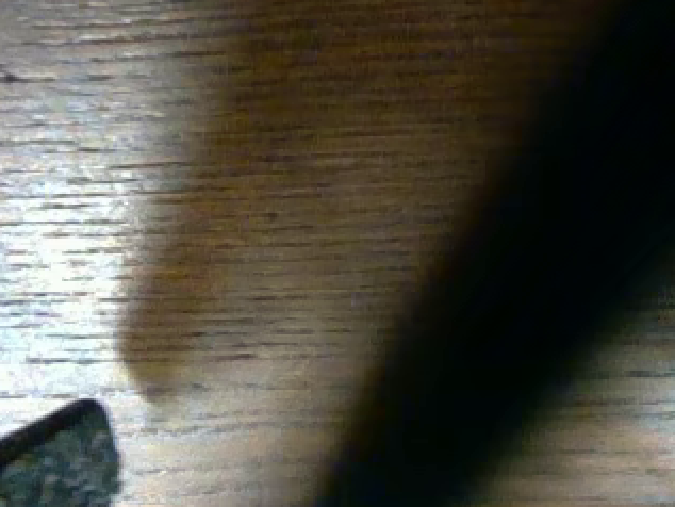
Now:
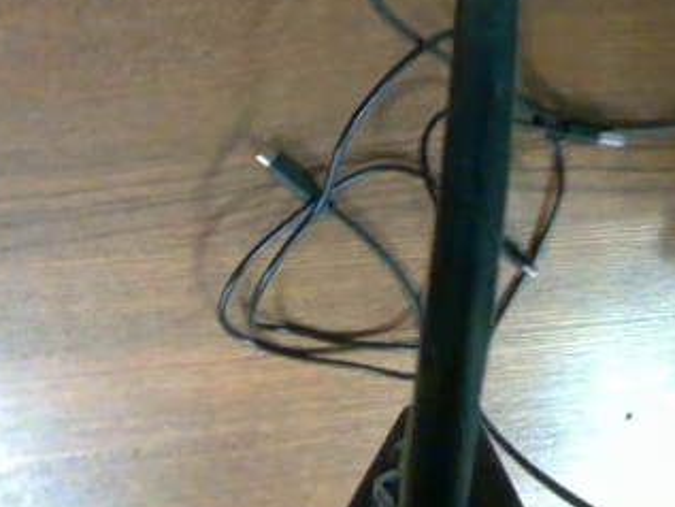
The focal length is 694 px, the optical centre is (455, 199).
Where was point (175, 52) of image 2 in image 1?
out of view
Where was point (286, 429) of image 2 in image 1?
out of view
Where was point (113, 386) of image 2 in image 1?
out of view
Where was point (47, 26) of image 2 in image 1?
out of view
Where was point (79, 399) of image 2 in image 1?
out of view
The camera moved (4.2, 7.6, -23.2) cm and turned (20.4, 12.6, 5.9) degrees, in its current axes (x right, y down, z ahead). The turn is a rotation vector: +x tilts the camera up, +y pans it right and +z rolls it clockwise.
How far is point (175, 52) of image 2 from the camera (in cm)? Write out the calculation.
In image 1: out of view, so can't triangulate
Depth by eye: about 28.9 cm
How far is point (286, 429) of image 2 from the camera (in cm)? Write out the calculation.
In image 1: out of view, so can't triangulate
Depth by eye: about 33.8 cm
